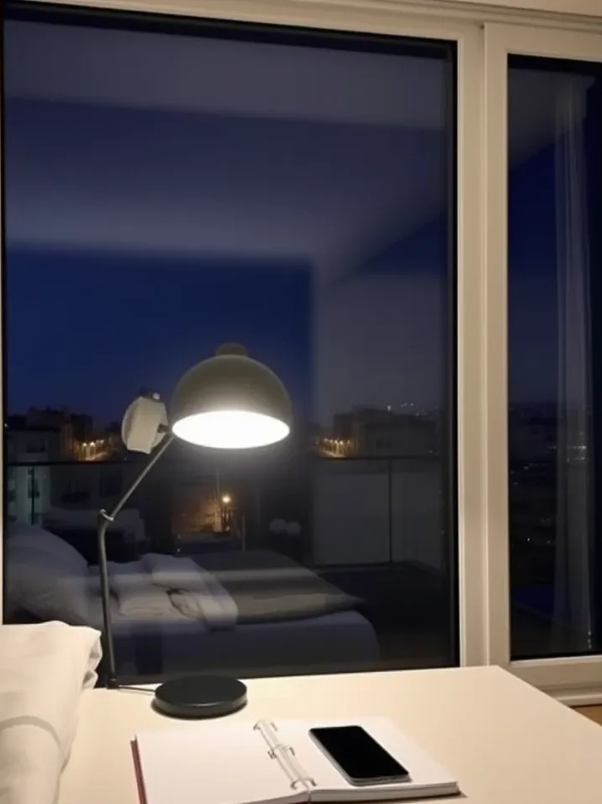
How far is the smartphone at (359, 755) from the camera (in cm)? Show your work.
Edges: (309, 729), (409, 780)
Actual size across the line of sight ≈ 16.1 cm
Size in the image = √((409 - 309)² + (780 - 729)²) = 112 px
Focal length ≈ 860 px
Distance from the camera = focal length · actual size / size in the image = 860 · 16.1 / 112 = 123.6 cm
